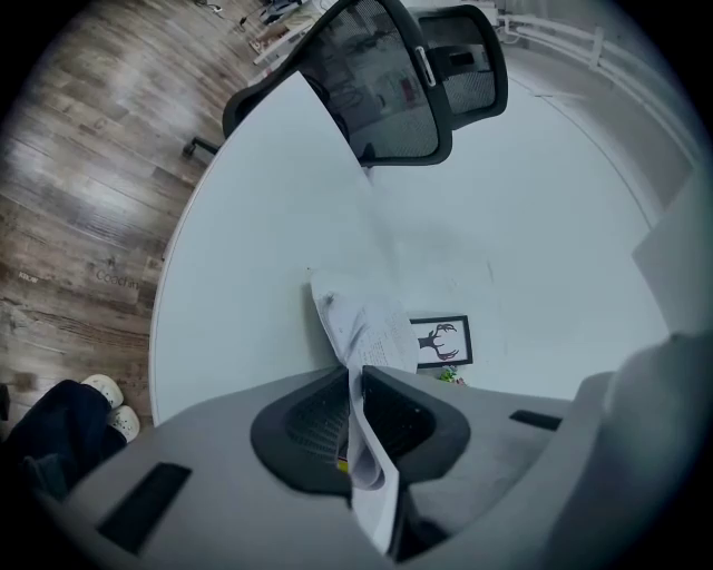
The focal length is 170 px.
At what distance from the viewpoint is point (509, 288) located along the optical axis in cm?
44.0

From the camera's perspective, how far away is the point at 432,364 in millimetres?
448

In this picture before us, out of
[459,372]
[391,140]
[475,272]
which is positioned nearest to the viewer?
[391,140]

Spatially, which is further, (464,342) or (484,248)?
(484,248)

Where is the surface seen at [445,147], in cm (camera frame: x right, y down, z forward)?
(24.9, -38.4, 35.7)

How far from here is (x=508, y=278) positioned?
44.8cm

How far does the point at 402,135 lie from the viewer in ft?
1.197

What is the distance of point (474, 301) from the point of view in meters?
0.486

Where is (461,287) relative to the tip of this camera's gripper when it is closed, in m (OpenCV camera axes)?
(0.351, -0.045, 0.403)

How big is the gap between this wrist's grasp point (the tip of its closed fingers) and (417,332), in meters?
0.435

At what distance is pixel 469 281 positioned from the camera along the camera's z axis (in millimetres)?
506

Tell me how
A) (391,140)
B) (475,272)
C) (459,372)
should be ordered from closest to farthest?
(391,140)
(459,372)
(475,272)

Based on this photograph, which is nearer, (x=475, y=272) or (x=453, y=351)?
(x=453, y=351)

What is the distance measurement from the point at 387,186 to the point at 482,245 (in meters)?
0.517

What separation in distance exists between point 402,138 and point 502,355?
28.16 inches

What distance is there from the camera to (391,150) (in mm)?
423

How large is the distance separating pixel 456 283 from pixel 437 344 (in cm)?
21.7

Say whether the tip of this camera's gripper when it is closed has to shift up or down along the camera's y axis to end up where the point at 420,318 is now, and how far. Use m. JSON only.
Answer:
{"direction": "down", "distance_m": 0.053}

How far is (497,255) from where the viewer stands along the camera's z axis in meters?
0.479

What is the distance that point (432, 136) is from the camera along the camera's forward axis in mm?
337

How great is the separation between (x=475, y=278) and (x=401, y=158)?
457mm

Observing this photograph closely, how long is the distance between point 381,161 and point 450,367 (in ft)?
2.204

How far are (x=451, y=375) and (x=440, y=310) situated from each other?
0.210 metres

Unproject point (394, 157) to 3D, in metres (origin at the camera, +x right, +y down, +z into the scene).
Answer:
(0.122, -0.396, 0.440)

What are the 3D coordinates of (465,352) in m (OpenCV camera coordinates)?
(0.335, 0.206, 0.441)

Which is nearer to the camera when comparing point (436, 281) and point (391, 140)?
point (391, 140)
